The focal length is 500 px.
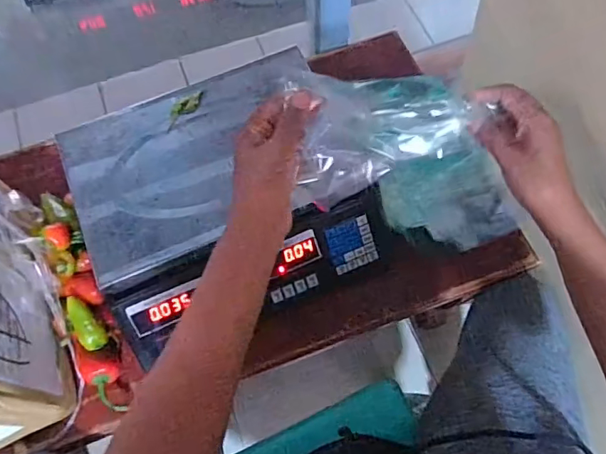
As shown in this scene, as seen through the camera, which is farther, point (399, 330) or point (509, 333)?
point (399, 330)

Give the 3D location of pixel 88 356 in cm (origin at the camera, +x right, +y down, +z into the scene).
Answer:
(-26.2, 15.8, 61.6)

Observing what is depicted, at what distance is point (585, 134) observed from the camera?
1.515ft

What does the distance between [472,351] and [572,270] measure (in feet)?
0.687

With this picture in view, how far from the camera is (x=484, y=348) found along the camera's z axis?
0.586 meters

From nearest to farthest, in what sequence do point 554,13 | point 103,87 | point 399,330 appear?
point 554,13 → point 399,330 → point 103,87

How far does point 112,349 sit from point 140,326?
0.203 ft

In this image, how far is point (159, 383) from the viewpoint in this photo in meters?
0.328

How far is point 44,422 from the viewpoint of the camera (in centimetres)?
56.4

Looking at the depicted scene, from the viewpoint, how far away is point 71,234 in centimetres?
62.1

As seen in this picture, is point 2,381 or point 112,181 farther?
point 112,181

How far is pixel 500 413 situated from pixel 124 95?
1.083 m

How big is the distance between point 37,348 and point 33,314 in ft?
0.125

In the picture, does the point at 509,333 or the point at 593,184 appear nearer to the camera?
the point at 593,184

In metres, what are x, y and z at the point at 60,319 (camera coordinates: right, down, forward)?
(-0.286, 0.110, 0.597)

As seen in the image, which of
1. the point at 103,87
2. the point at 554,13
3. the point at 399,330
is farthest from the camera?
the point at 103,87

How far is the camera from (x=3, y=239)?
0.564 m

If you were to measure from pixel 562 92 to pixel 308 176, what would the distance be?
25.6 cm

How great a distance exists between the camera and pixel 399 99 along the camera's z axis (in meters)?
0.745

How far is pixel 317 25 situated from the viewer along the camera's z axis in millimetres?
793

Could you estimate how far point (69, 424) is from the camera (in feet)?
1.976

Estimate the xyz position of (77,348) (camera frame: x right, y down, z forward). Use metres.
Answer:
(-0.273, 0.147, 0.610)

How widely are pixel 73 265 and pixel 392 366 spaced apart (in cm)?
65.4
